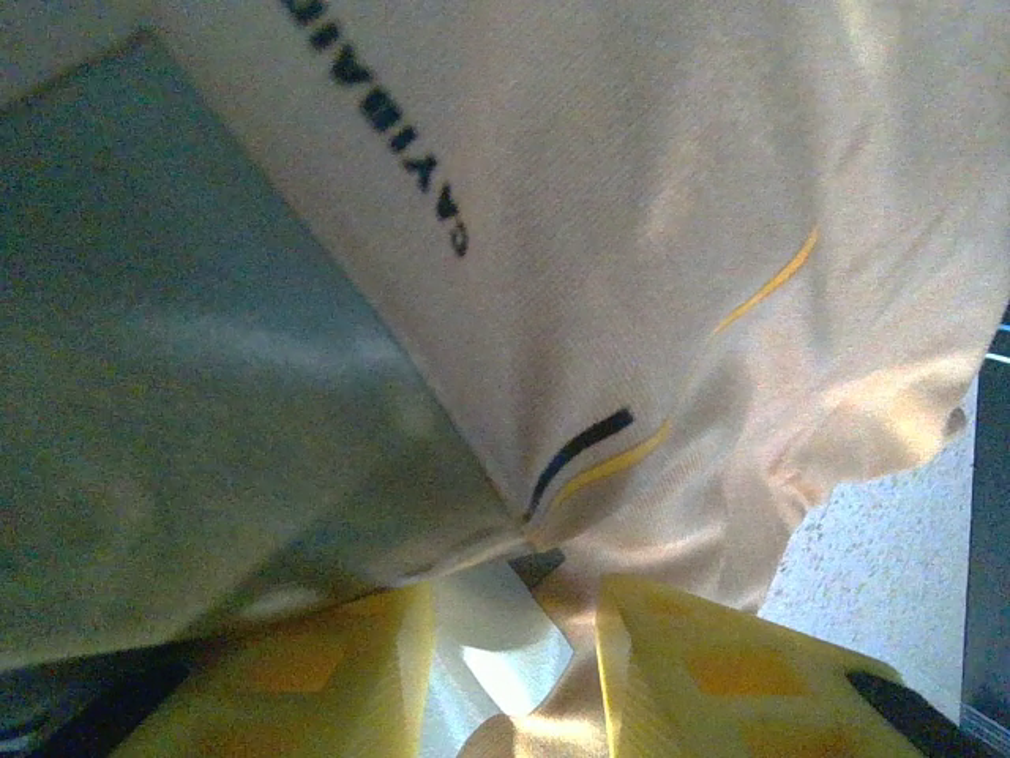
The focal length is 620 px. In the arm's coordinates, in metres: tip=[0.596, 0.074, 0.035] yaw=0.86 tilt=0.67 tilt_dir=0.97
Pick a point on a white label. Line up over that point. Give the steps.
White label: pixel (502, 627)
Going straight down, the gripper lands at: (500, 592)
Error right in the image ≈ 0.000 m
Error up in the image ≈ -0.006 m
Image right, in the arm's axes = (cos(yaw), sin(yaw)) = (cos(0.86), sin(0.86)) = (0.652, 0.758)
Image up, in the arm's axes = (-sin(yaw), cos(yaw)) = (-0.758, 0.652)
Move = error right · image right + error up · image up = 0.000 · (0.652, 0.758) + (-0.006) · (-0.758, 0.652) = (0.005, -0.004) m
Goal = tip + move = (0.596, 0.074) + (0.005, -0.004) = (0.601, 0.070) m
Distance to move = √(0.005² + (-0.004)²) = 0.006 m
Lined up already (within 0.02 m)? 0.006 < 0.02, so yes
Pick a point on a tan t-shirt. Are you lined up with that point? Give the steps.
Tan t-shirt: pixel (632, 237)
Going straight down, the gripper lands at: (500, 592)
Error right in the image ≈ 0.019 m
Error up in the image ≈ 0.053 m
Image right, in the arm's axes = (cos(yaw), sin(yaw)) = (cos(0.86), sin(0.86)) = (0.652, 0.758)
Image up, in the arm's axes = (-sin(yaw), cos(yaw)) = (-0.758, 0.652)
Move = error right · image right + error up · image up = 0.019 · (0.652, 0.758) + 0.053 · (-0.758, 0.652) = (-0.028, 0.049) m
Goal = tip + move = (0.596, 0.074) + (-0.028, 0.049) = (0.568, 0.123) m
Distance to move = √((-0.028)² + 0.049²) = 0.056 m
Lined up (within 0.02 m)? 0.056 ≥ 0.02, so no
